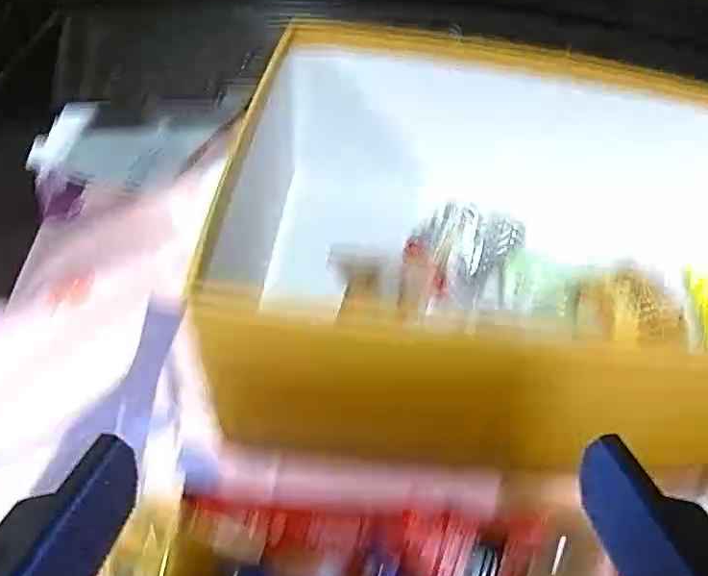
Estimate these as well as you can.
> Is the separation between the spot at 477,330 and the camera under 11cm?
no
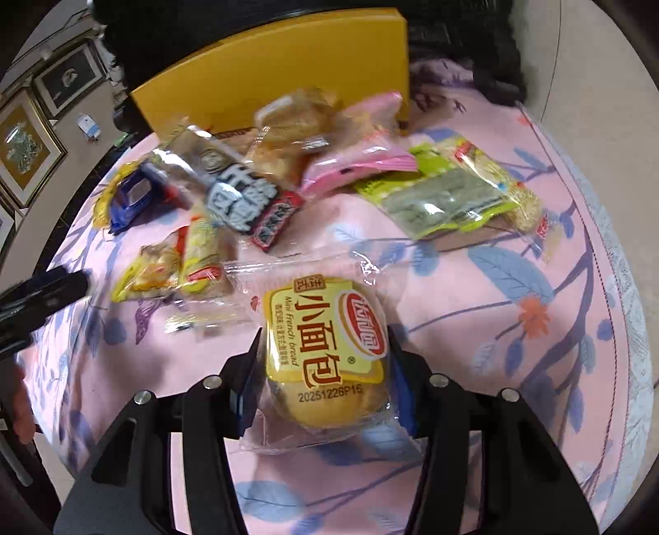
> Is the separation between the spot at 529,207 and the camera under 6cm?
no
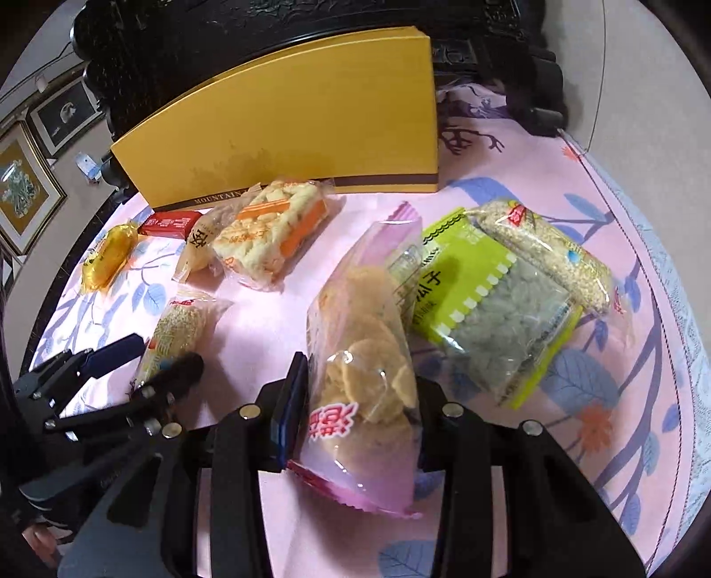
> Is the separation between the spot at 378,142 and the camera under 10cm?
no
